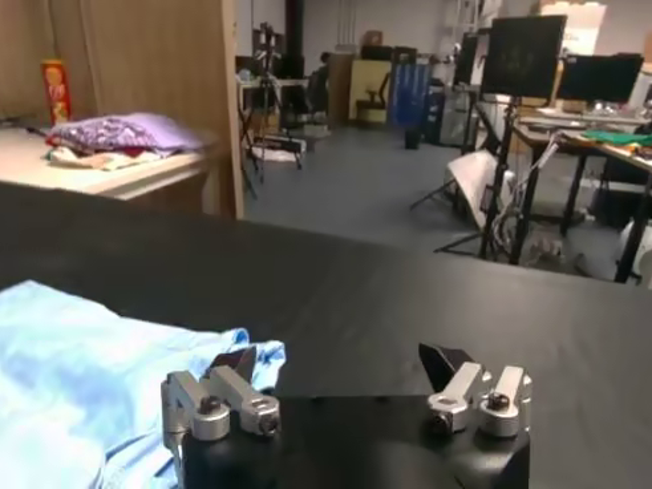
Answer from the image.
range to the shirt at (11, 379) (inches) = 12.2
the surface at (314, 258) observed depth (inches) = 22.3
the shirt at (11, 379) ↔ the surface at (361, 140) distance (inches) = 237.9
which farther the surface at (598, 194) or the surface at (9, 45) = surface at (598, 194)
